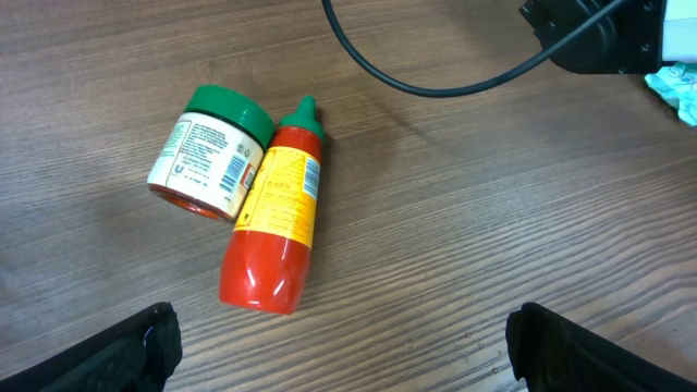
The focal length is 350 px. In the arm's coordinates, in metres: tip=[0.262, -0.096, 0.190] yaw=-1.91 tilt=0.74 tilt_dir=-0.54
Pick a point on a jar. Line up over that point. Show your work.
Jar: at (216, 145)
Going straight down, the gripper lands at: (301, 300)
Offset right in the image ≈ -0.066 m
Offset up in the image ≈ 0.102 m
Image right, in the arm's axes = (cos(yaw), sin(yaw)) = (cos(-1.91), sin(-1.91)) = (-0.333, -0.943)
Image up, in the arm's axes = (-sin(yaw), cos(yaw)) = (0.943, -0.333)
Move = offset right × image right + offset up × image up = -0.066 × (-0.333, -0.943) + 0.102 × (0.943, -0.333) = (0.118, 0.028) m
Target = tip + move = (0.262, -0.096) + (0.118, 0.028) = (0.380, -0.068) m
Distance to move = √(0.118² + 0.028²) = 0.121 m
Lined up already (within 0.02 m)? 0.121 ≥ 0.02, so no
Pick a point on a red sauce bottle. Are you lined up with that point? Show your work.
Red sauce bottle: at (265, 268)
Going straight down, the gripper lands at: (301, 300)
Offset right in the image ≈ -0.028 m
Offset up in the image ≈ 0.022 m
Image right, in the arm's axes = (cos(yaw), sin(yaw)) = (cos(-1.91), sin(-1.91)) = (-0.333, -0.943)
Image up, in the arm's axes = (-sin(yaw), cos(yaw)) = (0.943, -0.333)
Move = offset right × image right + offset up × image up = -0.028 × (-0.333, -0.943) + 0.022 × (0.943, -0.333) = (0.030, 0.019) m
Target = tip + move = (0.262, -0.096) + (0.030, 0.019) = (0.292, -0.077) m
Distance to move = √(0.030² + 0.019²) = 0.036 m
Lined up (within 0.02 m)? 0.036 ≥ 0.02, so no
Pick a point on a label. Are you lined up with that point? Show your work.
Label: at (279, 208)
Going straight down, the gripper lands at: (301, 300)
Offset right in the image ≈ -0.021 m
Offset up in the image ≈ 0.064 m
Image right, in the arm's axes = (cos(yaw), sin(yaw)) = (cos(-1.91), sin(-1.91)) = (-0.333, -0.943)
Image up, in the arm's axes = (-sin(yaw), cos(yaw)) = (0.943, -0.333)
Move = offset right × image right + offset up × image up = -0.021 × (-0.333, -0.943) + 0.064 × (0.943, -0.333) = (0.067, -0.002) m
Target = tip + move = (0.262, -0.096) + (0.067, -0.002) = (0.329, -0.098) m
Distance to move = √(0.067² + (-0.002)²) = 0.067 m
Lined up (within 0.02 m)? 0.067 ≥ 0.02, so no
